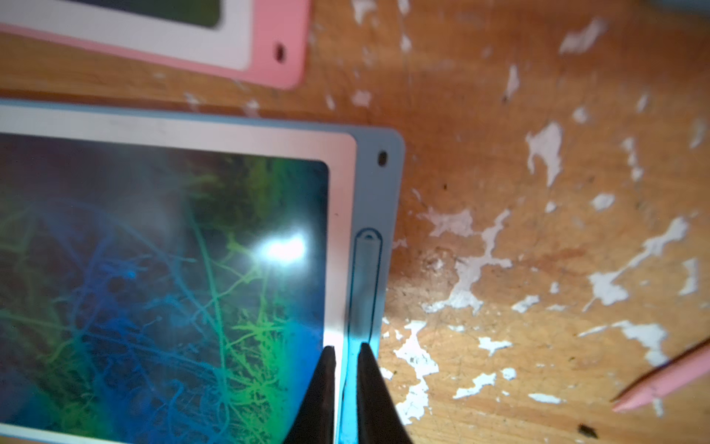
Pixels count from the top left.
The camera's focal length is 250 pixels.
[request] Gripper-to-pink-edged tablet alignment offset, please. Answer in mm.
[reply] Left: 36 millimetres; up: 100 millimetres.
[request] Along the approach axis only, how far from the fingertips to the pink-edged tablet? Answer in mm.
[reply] 30 millimetres.
